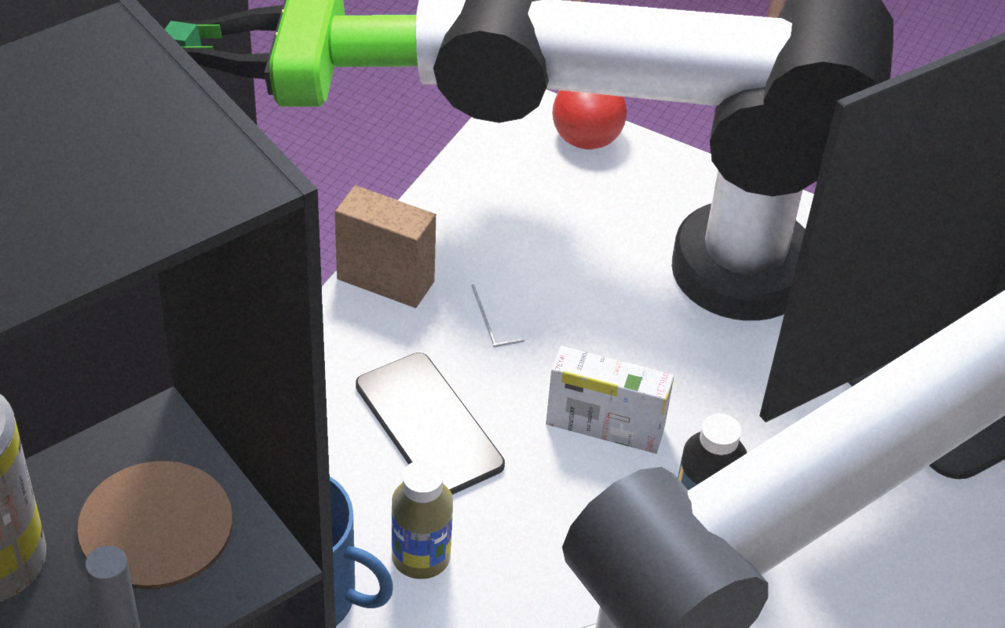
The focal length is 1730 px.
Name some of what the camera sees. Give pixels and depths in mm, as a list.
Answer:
- box [608,399]: 1410 mm
- hex key [487,323]: 1529 mm

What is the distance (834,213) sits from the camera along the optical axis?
1.20 metres

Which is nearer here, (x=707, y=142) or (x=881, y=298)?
(x=881, y=298)

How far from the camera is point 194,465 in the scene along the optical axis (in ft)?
3.39

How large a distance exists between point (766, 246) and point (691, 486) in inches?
10.62

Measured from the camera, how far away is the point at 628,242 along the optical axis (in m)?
1.61

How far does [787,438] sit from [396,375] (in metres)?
0.55

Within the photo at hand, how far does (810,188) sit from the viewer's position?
3074mm

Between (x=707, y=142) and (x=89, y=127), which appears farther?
(x=707, y=142)

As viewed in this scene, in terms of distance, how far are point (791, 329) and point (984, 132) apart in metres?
0.20

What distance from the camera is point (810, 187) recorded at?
10.091 ft

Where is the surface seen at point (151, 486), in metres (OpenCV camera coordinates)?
(-0.206, 0.101, 1.017)

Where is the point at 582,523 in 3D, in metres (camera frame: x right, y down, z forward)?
(0.045, 0.118, 0.971)

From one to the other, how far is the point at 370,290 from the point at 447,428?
0.18 metres

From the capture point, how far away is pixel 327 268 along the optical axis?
2.88 m

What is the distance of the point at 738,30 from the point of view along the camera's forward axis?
1402mm

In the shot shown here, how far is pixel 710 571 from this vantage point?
0.93m

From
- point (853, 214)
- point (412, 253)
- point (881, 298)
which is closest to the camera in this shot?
point (853, 214)
